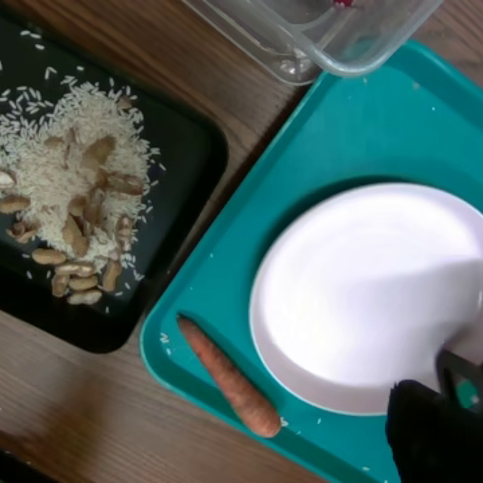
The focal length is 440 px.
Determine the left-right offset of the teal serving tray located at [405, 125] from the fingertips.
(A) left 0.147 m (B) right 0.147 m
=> (B)
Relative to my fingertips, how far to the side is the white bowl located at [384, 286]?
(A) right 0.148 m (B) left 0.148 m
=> (A)
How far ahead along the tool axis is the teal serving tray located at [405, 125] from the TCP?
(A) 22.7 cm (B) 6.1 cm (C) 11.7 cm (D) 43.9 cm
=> (A)
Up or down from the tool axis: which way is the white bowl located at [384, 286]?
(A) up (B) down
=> (B)
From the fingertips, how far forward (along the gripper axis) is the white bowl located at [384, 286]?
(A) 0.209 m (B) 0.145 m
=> (A)
